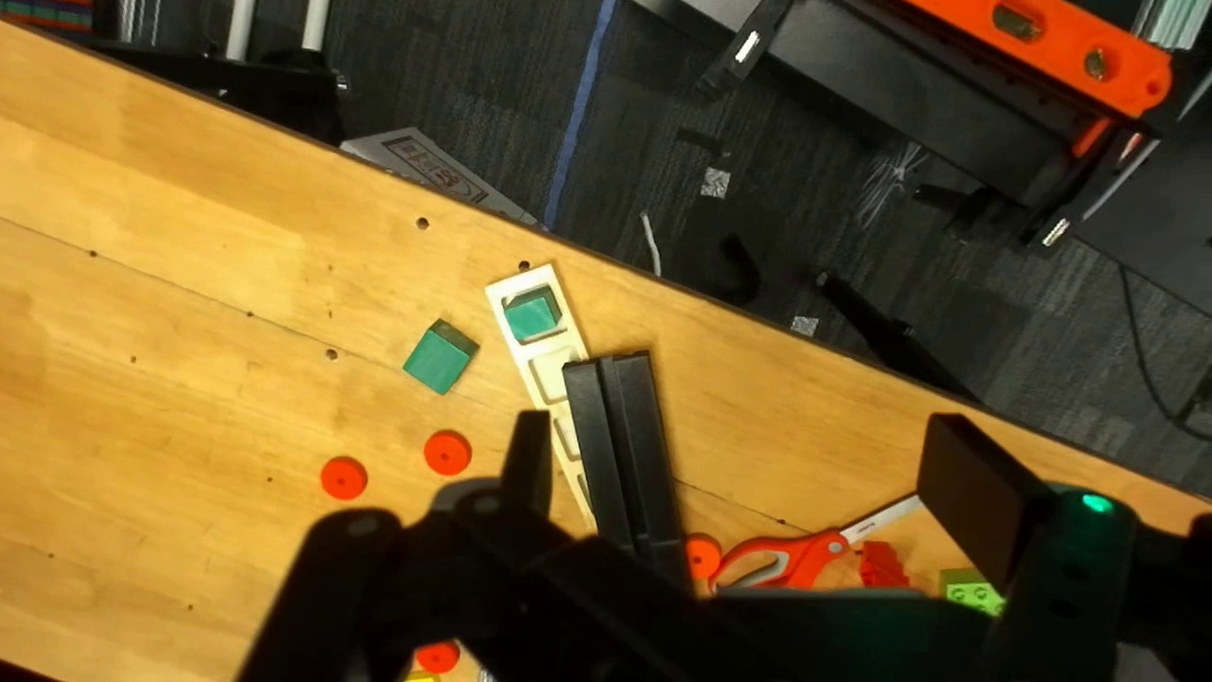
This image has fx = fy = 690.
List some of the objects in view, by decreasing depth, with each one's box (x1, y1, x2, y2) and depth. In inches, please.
red disc: [321, 457, 367, 500]; 23.0 in
red plastic piece: [686, 533, 722, 580]; 22.4 in
red disc: [424, 430, 472, 476]; 22.2 in
red plastic piece: [902, 0, 1171, 118]; 22.2 in
red scissors: [708, 494, 921, 593]; 22.1 in
red plastic piece: [708, 530, 849, 592]; 22.1 in
red plastic piece: [860, 541, 910, 587]; 21.3 in
black rectangular bar: [563, 351, 692, 592]; 20.5 in
green block: [403, 319, 479, 395]; 20.3 in
green block: [504, 286, 562, 341]; 19.3 in

